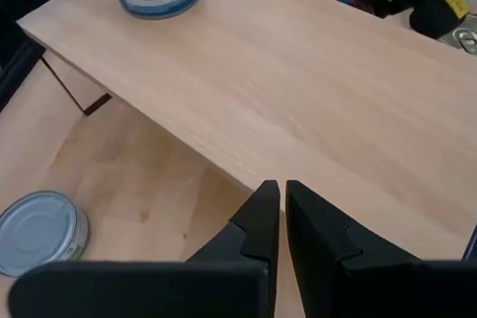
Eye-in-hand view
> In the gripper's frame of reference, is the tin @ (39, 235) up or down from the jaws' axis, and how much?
0.139 m down.
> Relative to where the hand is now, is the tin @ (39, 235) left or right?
Left.
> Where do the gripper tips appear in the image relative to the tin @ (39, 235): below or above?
Above.
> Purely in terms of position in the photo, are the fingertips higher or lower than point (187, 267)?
Higher.
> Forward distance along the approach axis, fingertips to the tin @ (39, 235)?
0.168 m.
